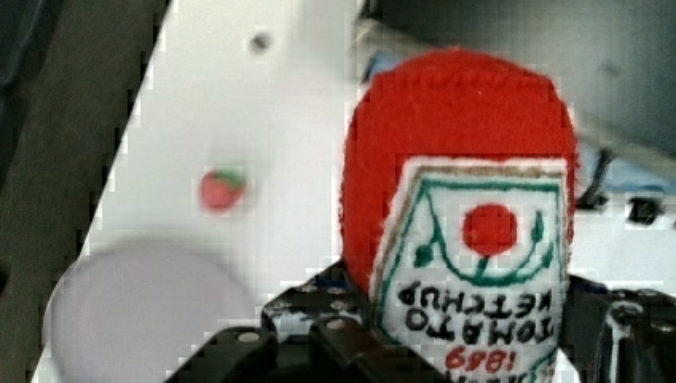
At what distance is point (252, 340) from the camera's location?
0.333ft

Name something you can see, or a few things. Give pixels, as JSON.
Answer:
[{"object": "ketchup", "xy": [466, 208]}]
